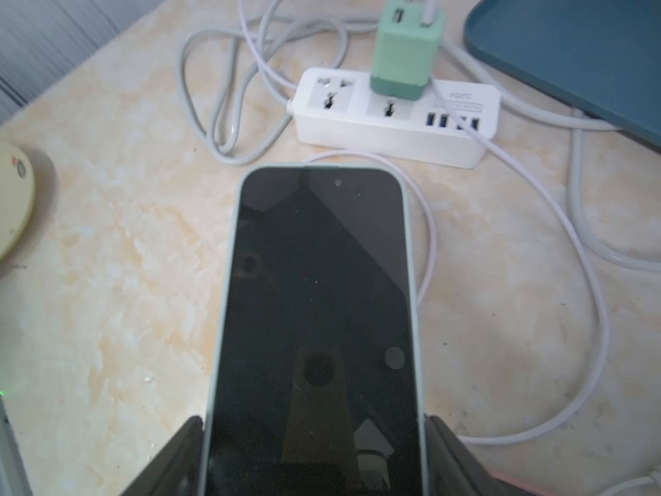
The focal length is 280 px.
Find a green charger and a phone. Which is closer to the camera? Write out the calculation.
Green charger: at (407, 40), depth ≈ 17.5 cm
Phone: at (316, 422), depth ≈ 8.0 cm
Depths: 8.0 < 17.5
Closer: phone
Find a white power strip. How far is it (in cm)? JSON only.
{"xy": [343, 116], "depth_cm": 21.7}
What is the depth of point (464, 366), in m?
0.18
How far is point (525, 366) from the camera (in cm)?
17.9
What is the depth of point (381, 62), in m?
0.19
